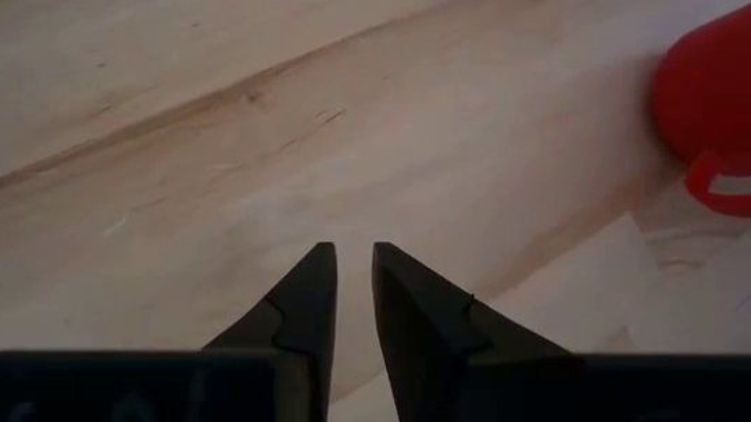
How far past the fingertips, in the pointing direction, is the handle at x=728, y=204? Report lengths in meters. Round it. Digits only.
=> 0.08
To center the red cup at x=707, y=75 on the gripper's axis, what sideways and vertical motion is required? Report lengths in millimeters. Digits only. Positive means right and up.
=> +174, +34
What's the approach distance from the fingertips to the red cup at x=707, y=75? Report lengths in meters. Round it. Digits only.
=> 0.12
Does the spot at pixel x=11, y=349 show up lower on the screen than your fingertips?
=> yes
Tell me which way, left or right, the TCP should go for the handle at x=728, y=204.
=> right
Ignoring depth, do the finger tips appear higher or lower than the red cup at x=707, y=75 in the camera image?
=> lower
